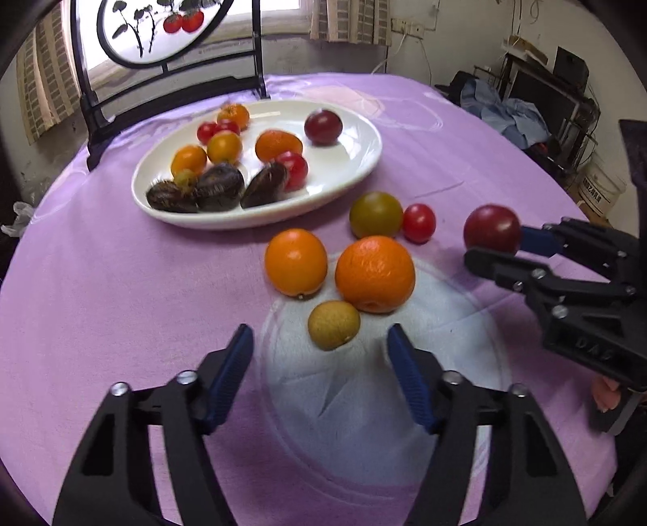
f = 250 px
[INFO] required jaw opening for the yellow-green fruit at pixel (333, 322): 2.7 cm
[INFO] Euclidean distance the dark fruit at pixel (266, 187) to the yellow-green fruit at pixel (333, 322): 9.5 cm
[INFO] the yellow-green fruit at pixel (333, 322) range from camera: 12.1 cm
[INFO] which farther the dark fruit at pixel (266, 187) or the red cherry tomato at pixel (493, 227): the dark fruit
